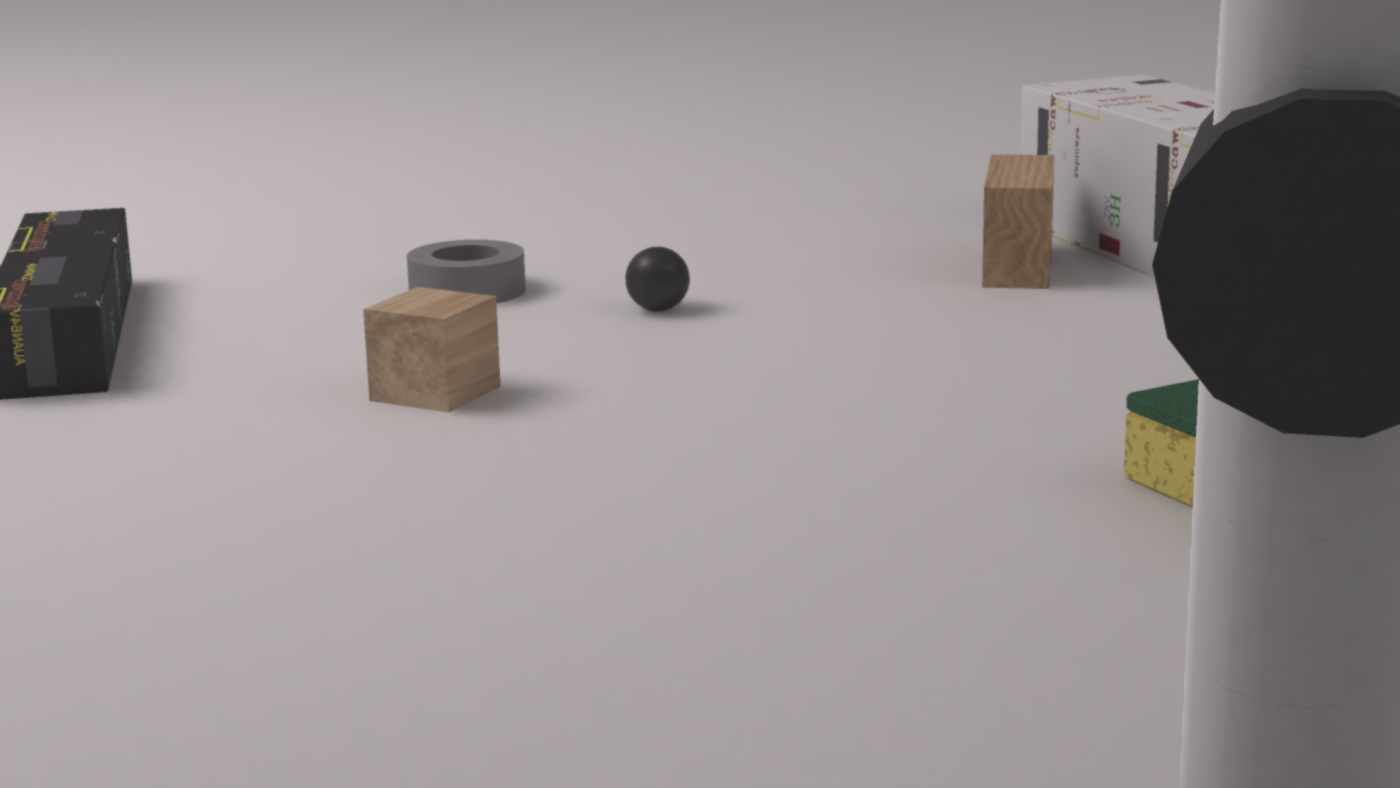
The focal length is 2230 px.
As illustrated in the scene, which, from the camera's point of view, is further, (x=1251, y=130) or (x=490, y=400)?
(x=490, y=400)

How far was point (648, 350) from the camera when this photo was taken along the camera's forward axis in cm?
95.6

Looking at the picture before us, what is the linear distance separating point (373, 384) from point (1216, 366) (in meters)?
0.546

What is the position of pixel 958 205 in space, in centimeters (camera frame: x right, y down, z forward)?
(14.1, -10.3, 121.7)

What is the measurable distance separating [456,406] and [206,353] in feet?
0.479

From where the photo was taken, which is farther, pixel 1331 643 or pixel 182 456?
pixel 182 456

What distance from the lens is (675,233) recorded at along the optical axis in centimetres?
116.6

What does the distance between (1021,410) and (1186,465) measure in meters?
0.120

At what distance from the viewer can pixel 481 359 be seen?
0.893 meters

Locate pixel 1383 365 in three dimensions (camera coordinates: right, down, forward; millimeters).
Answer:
(117, -5, 383)

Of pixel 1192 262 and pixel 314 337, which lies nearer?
pixel 1192 262

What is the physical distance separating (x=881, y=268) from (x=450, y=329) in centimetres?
28.6

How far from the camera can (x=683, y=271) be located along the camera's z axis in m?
1.005

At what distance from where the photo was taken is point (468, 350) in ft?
2.900

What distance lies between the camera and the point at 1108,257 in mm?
1093

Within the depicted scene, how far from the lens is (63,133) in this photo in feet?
4.860

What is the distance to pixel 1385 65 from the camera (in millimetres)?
378
